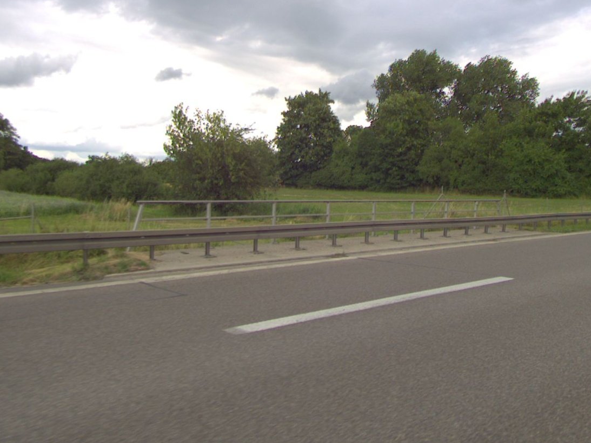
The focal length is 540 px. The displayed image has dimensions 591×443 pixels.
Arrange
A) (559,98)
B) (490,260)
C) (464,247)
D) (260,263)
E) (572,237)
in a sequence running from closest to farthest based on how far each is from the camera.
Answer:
(260,263) < (490,260) < (464,247) < (572,237) < (559,98)

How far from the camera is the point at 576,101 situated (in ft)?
252

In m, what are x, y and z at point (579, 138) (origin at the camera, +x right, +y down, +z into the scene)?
(38.11, -10.84, 72.93)

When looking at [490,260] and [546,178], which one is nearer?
[490,260]

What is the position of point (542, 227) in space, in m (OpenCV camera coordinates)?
(9.95, 0.21, 22.08)

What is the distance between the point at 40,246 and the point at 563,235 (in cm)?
1729

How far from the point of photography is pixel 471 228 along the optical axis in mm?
19033

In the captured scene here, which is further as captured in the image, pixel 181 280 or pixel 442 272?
pixel 442 272

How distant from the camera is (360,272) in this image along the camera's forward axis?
10263 mm

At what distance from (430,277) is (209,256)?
4675 millimetres

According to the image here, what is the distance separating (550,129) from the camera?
73.7 metres

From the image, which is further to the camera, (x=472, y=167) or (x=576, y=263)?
(x=472, y=167)

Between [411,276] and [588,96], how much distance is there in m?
78.9

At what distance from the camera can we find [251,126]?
142 ft

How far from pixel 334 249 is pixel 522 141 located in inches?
2799

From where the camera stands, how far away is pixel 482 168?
7815 cm

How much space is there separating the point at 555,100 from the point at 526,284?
7779 cm

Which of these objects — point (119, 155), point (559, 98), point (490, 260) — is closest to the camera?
point (490, 260)

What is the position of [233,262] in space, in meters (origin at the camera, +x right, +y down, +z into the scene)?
(-1.30, 0.81, 11.17)

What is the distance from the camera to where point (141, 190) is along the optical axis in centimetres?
5372

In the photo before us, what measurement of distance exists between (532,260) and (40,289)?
1012 centimetres

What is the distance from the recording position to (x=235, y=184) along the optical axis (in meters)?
40.7

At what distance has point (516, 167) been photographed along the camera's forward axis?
239 feet
